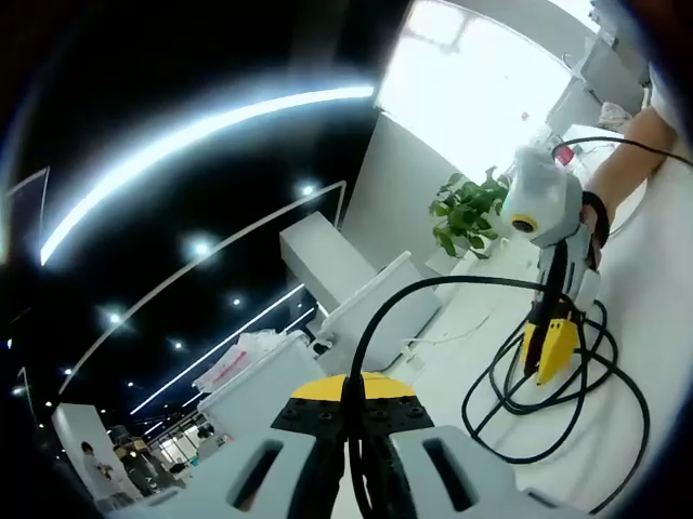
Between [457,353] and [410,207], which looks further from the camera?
[410,207]

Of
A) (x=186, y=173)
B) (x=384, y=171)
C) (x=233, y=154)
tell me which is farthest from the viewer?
(x=384, y=171)

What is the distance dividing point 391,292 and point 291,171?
256.4cm

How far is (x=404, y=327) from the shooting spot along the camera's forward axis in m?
0.714

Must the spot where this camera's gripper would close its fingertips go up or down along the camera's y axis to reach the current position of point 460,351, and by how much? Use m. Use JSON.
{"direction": "down", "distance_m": 0.109}

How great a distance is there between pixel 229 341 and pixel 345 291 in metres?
3.321

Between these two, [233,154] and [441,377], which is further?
[233,154]

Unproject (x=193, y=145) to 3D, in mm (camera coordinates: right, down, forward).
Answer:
(-1514, -1107, 1527)

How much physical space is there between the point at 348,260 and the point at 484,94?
2770 millimetres

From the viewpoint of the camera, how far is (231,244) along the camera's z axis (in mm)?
2940

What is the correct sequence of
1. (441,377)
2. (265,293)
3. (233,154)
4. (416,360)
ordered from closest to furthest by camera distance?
(441,377), (416,360), (233,154), (265,293)

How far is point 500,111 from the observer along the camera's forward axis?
5.080 feet

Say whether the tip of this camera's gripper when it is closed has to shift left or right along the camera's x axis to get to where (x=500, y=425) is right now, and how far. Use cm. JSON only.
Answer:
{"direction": "right", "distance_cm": 13.6}

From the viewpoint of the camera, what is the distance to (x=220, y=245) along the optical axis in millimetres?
2527

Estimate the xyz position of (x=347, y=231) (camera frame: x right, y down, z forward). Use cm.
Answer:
(-16.5, -68.4, 494.9)

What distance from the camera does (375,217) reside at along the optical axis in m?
3.993

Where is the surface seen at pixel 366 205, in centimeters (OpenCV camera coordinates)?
(21.3, -102.5, 399.4)

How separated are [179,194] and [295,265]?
2.047m

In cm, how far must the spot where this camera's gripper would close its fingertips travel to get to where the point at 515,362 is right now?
21.2

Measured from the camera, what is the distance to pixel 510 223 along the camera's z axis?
0.571 feet

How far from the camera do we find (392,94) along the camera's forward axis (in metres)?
2.331

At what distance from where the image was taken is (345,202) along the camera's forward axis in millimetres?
4304

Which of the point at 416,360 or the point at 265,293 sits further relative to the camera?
the point at 265,293

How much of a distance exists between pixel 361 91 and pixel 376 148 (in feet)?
3.819

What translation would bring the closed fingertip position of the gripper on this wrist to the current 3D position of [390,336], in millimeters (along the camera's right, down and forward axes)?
(115, 181, 562)

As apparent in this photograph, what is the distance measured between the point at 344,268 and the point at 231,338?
10.885 ft

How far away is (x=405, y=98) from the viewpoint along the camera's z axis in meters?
2.253
